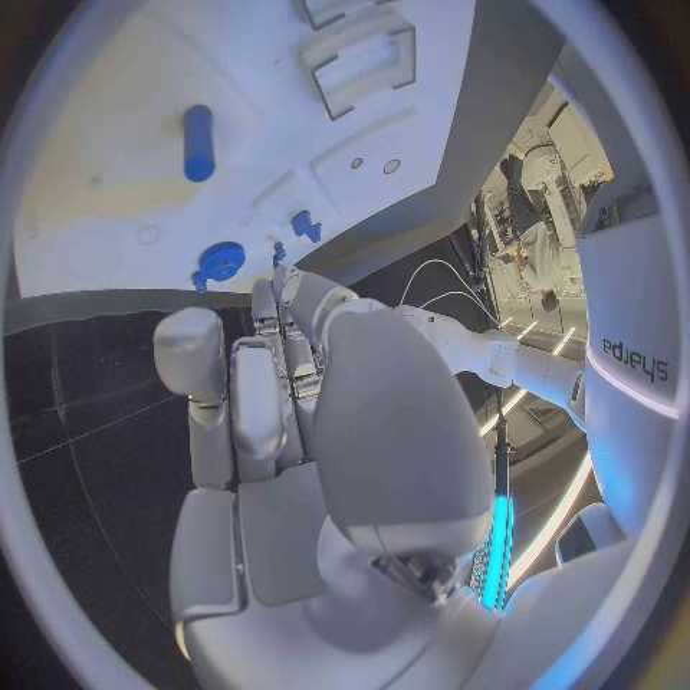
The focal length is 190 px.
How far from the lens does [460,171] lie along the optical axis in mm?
243

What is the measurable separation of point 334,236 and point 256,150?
22.4cm

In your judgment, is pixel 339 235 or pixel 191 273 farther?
pixel 339 235

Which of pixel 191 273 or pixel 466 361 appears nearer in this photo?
pixel 191 273

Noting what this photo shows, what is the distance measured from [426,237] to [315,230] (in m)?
0.471

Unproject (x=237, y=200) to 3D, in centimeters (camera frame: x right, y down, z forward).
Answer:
(-9.8, -11.3, 15.6)

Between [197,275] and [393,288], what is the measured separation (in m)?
0.665

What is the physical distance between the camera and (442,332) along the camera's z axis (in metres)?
0.366

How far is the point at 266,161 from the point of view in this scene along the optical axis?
132 mm

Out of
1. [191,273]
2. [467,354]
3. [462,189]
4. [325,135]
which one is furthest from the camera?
[467,354]

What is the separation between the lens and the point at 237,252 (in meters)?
0.219

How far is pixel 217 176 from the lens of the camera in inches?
4.65

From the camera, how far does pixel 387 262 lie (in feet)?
2.239

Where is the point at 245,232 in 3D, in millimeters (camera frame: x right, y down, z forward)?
(-114, -110, 208)

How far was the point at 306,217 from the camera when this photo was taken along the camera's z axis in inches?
8.43

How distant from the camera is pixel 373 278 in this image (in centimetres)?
75.2

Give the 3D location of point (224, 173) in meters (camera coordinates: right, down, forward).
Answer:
(-0.093, -0.113, 0.120)

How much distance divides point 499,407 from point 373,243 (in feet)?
2.070

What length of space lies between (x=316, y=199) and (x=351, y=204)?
64 millimetres

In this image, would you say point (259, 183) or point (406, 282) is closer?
point (259, 183)

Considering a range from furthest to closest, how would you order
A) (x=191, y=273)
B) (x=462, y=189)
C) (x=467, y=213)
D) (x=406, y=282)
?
(x=406, y=282) → (x=467, y=213) → (x=462, y=189) → (x=191, y=273)

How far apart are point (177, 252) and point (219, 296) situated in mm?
171

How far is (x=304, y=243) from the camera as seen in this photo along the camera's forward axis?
306 mm
